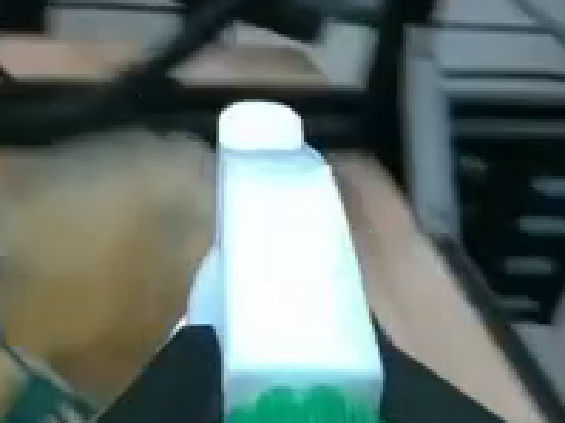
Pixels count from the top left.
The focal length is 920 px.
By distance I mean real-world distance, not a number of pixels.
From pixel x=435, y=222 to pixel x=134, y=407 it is 0.585 m.
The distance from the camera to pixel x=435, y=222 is 0.655 m.
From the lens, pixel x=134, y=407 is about 0.082 m away.
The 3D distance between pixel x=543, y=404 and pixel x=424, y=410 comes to 0.474 m.
